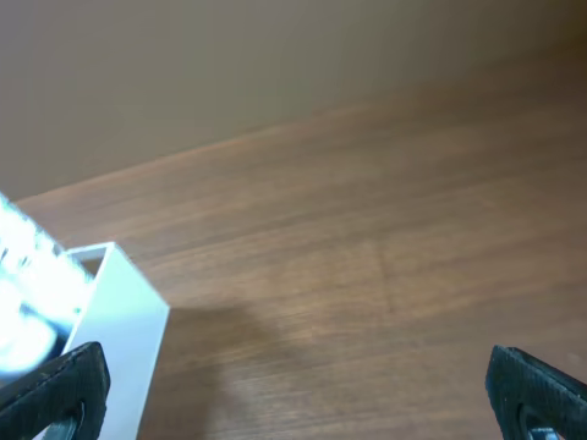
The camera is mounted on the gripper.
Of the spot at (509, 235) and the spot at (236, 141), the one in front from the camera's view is the spot at (509, 235).
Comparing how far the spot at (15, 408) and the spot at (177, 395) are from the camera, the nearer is the spot at (15, 408).
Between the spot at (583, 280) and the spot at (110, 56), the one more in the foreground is the spot at (583, 280).
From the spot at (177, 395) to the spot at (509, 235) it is 13 inches.
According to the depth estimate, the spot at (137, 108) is 23 inches from the camera.
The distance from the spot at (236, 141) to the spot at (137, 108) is 6 inches.
